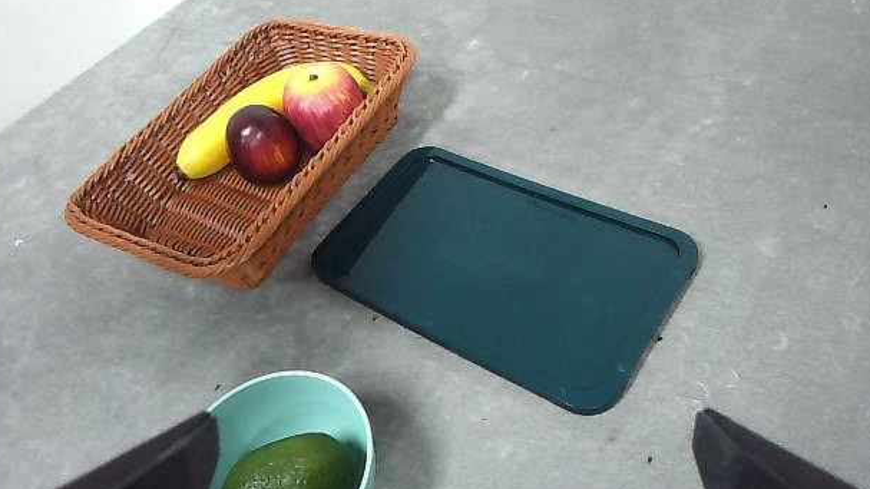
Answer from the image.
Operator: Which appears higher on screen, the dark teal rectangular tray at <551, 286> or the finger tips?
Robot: The dark teal rectangular tray at <551, 286>
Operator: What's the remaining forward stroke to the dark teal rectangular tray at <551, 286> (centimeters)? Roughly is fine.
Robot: 33 centimeters
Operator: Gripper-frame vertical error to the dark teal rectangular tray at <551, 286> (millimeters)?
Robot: Down: 104 millimeters
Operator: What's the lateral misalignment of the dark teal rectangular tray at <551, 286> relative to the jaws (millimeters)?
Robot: Right: 69 millimeters
